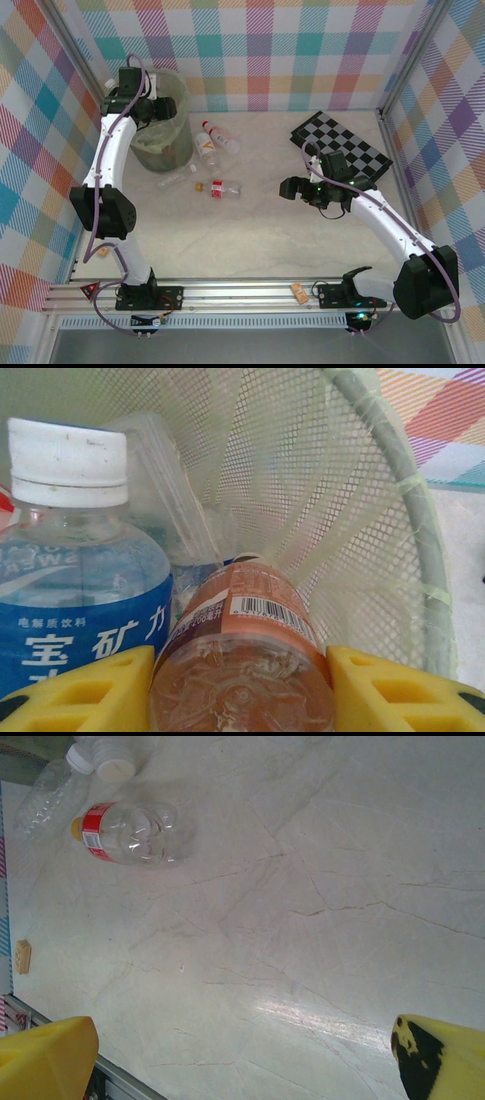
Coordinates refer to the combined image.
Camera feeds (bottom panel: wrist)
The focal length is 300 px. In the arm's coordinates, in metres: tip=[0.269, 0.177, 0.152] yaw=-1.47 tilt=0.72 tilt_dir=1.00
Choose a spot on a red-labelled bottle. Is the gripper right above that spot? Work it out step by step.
Red-labelled bottle: pixel (129, 833)
Going straight down, the gripper lands at: (357, 961)
Error right in the picture ≈ -0.180 m
Error up in the picture ≈ 0.107 m
Picture right, in the arm's axes = (cos(yaw), sin(yaw)) = (cos(-1.47), sin(-1.47)) = (0.101, -0.995)
Picture up, in the arm's axes = (-sin(yaw), cos(yaw)) = (0.995, 0.101)
Move = error right × picture right + error up × picture up = -0.180 × (0.101, -0.995) + 0.107 × (0.995, 0.101) = (0.088, 0.190) m
Target = tip + move = (0.269, 0.177) + (0.088, 0.190) = (0.357, 0.367) m
Distance to move = √(0.088² + 0.190²) = 0.209 m
Lined up (within 0.02 m)? 0.209 ≥ 0.02, so no
